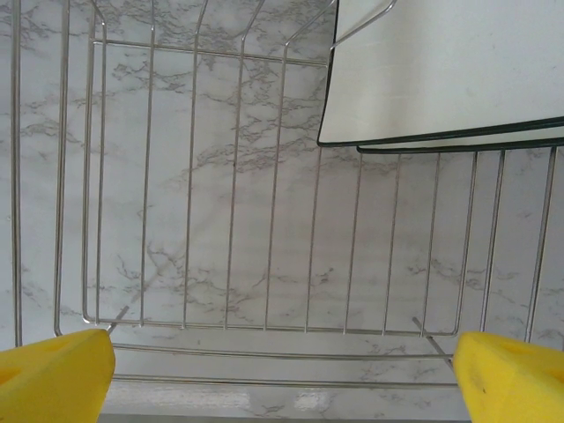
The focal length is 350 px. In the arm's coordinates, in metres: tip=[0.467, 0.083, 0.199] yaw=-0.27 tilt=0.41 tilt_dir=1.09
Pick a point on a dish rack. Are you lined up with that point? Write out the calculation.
Dish rack: at (99, 22)
Spot straight below the gripper: (264, 252)
Error right in the image ≈ -0.122 m
Error up in the image ≈ 0.173 m
Image right, in the arm's axes = (cos(yaw), sin(yaw)) = (cos(-0.27), sin(-0.27)) = (0.964, -0.267)
Image up, in the arm's axes = (-sin(yaw), cos(yaw)) = (0.267, 0.964)
Move = error right * image right + error up * image up = -0.122 * (0.964, -0.267) + 0.173 * (0.267, 0.964) = (-0.071, 0.199) m
Target = tip + move = (0.467, 0.083) + (-0.071, 0.199) = (0.396, 0.282) m
Distance to move = sqrt((-0.071)^2 + 0.199^2) = 0.211 m
Lined up (within 0.02 m)? 0.211 >= 0.02, so no
